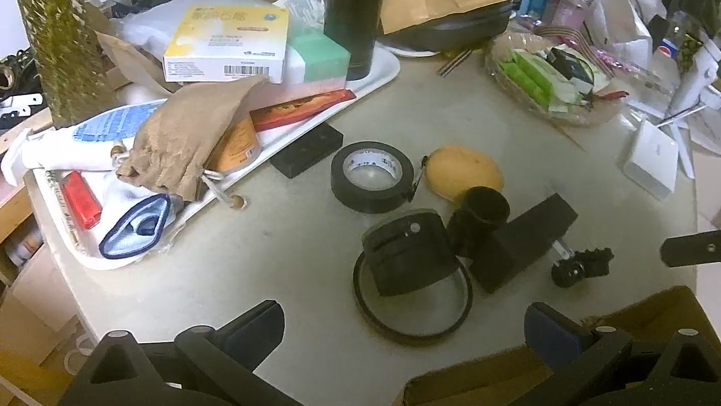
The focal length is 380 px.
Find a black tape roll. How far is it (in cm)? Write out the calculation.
Position in the image: (381, 194)
Endpoints: (330, 177), (413, 177)
Size in pixels = 413 - 330 = 83 px
True size ~ 7.1 cm
Depth = focal length * true size / size in pixels = 380 * 7.1 / 83 = 32.5 cm
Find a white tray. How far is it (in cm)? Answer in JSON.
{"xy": [83, 242], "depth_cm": 22.6}
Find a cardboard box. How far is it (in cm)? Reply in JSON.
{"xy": [219, 44], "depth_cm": 28.2}
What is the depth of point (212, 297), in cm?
24.9
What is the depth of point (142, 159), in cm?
22.7
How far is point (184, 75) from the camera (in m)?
0.277
